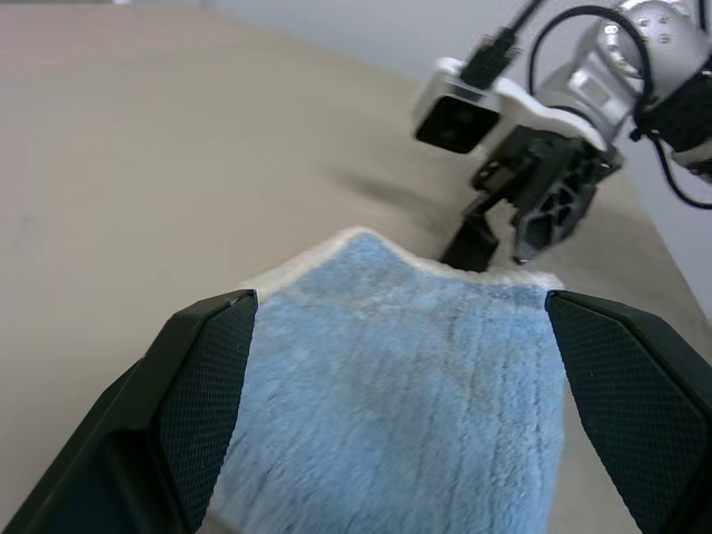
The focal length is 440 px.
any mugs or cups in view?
No, none in view.

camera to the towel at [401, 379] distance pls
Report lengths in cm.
The camera is 16.9 centimeters from the towel at [401, 379].

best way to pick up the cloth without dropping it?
Pinch a corner or edge firmly between the fingers and lift slowly, since it's soft and will sag.

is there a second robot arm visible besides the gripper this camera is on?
Yes, another arm with a black gripper is at the upper right.

